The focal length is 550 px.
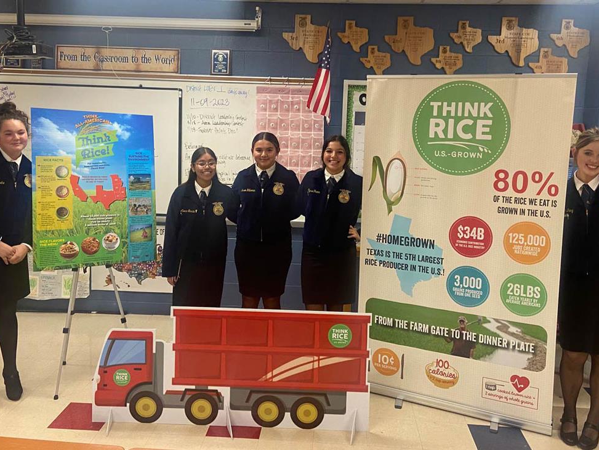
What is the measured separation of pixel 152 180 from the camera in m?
3.28

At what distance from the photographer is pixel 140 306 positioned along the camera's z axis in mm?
4836

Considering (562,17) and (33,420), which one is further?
(562,17)

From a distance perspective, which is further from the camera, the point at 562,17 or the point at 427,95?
the point at 562,17

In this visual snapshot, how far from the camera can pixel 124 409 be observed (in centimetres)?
288

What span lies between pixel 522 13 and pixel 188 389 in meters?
3.71

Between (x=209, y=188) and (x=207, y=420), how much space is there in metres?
1.34

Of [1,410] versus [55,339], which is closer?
[1,410]

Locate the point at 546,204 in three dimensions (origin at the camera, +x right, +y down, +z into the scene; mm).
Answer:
(1260, -105, 2751)

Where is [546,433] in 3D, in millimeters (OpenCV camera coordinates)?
(1311, 1104, 2855)

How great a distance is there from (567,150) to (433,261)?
2.96ft

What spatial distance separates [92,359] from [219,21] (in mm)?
2732

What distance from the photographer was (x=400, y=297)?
3.16m

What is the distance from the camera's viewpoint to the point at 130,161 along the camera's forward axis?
3193mm

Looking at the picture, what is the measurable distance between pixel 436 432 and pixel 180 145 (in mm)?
2997

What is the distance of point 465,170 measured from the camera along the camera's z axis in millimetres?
2940

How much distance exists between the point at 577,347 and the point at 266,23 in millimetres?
3285

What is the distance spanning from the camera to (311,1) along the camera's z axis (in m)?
4.37

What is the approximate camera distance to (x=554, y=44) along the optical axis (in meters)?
4.28

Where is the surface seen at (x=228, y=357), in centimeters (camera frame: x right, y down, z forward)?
(-37, 68, 282)

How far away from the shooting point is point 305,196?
3529mm
